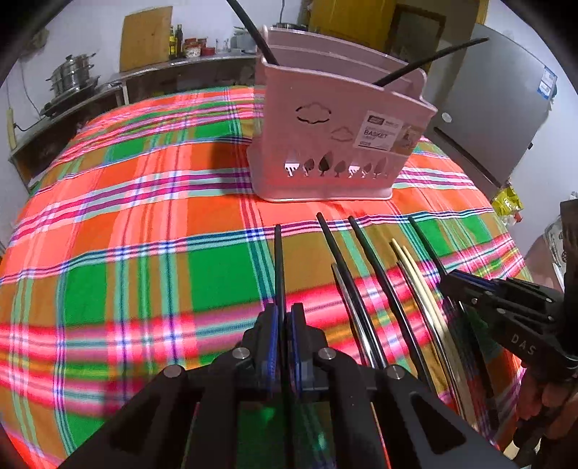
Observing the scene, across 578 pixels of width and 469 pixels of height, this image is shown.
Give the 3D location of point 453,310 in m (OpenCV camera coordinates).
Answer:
(0.141, 0.049, 0.144)

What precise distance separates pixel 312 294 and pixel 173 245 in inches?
3.93

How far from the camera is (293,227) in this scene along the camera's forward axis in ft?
0.547

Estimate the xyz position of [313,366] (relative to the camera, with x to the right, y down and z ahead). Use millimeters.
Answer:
(10, 42, 74)

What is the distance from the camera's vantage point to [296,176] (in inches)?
6.73

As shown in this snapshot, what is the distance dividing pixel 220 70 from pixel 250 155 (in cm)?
146.7

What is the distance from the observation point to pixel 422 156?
29.1 cm

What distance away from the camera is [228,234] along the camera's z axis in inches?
6.06

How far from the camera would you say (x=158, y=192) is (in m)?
0.165

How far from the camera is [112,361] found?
0.297 ft

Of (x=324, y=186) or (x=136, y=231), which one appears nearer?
(x=136, y=231)

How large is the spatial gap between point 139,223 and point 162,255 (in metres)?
0.040

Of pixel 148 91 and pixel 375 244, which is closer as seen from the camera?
pixel 375 244

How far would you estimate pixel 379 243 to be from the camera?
0.172m

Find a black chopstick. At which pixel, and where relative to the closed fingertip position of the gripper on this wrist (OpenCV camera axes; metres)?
[279, 260], offset (-0.005, -0.029, 0.019)

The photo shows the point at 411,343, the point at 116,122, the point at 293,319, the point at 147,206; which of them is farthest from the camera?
the point at 116,122

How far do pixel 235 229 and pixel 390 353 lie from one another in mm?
137

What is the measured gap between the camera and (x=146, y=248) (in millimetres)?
135

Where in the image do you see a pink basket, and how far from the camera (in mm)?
(339, 137), 145 mm
